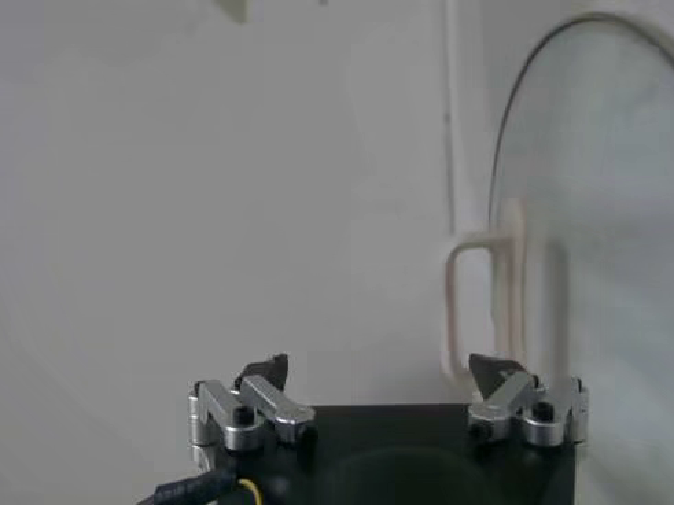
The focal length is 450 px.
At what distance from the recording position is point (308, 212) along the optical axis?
602 millimetres

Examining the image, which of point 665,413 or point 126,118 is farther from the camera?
point 126,118

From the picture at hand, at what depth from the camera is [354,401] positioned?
0.651m

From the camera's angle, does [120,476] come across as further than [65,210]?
Yes

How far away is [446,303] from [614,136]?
0.441 m

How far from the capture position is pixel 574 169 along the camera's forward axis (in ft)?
0.745

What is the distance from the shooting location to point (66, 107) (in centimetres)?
59.7

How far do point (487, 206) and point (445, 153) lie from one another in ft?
0.596

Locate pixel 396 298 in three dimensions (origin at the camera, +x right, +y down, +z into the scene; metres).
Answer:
(0.082, 0.063, 0.618)

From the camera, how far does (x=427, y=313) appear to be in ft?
2.030

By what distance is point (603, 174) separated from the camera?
199mm

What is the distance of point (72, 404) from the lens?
0.685 m

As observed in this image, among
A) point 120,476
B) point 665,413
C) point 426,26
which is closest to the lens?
point 665,413

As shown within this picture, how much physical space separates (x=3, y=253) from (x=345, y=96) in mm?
523

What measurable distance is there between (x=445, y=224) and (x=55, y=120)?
0.529 meters

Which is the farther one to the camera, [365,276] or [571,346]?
[365,276]

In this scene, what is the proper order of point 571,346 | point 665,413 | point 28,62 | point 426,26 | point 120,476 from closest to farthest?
point 665,413, point 571,346, point 426,26, point 28,62, point 120,476

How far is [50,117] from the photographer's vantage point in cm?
60.2

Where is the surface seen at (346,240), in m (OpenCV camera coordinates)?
(0.014, -0.015, 0.606)

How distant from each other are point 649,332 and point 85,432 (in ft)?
2.509

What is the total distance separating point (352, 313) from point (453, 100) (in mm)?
305

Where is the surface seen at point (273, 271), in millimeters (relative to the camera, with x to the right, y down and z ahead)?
(-85, 25, 622)

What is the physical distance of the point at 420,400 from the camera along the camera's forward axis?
25.38 inches
